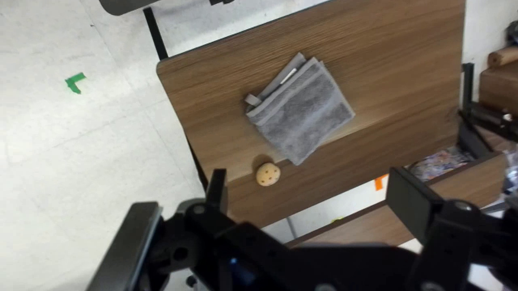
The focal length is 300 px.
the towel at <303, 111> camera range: 0.60 m
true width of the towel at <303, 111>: 0.18 m
